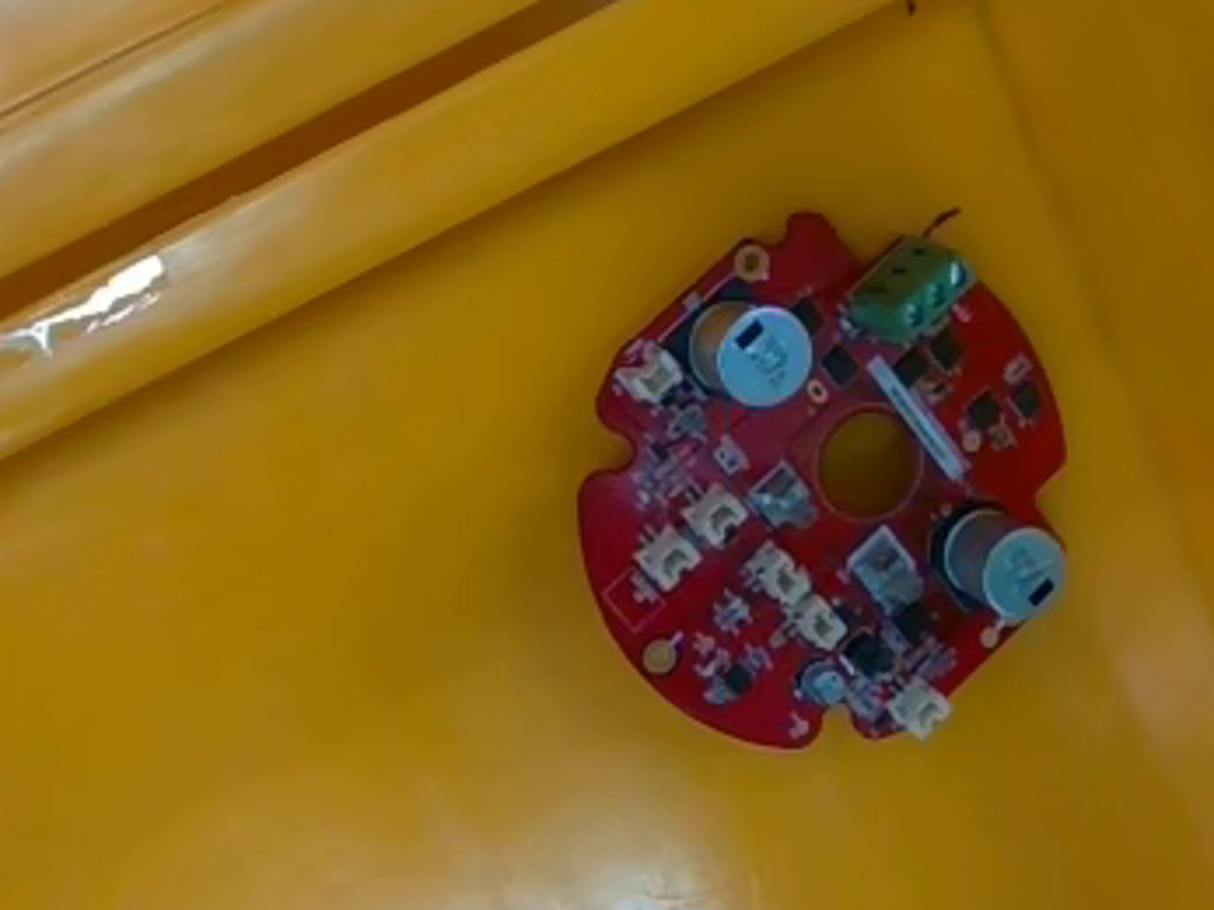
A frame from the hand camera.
Quick one: is the circuit board at pixel (722, 554) under 20 centimetres wide?
Yes
How far does the circuit board at pixel (722, 554) lie from the point of view of this shot (cm)? Number only.
23.7
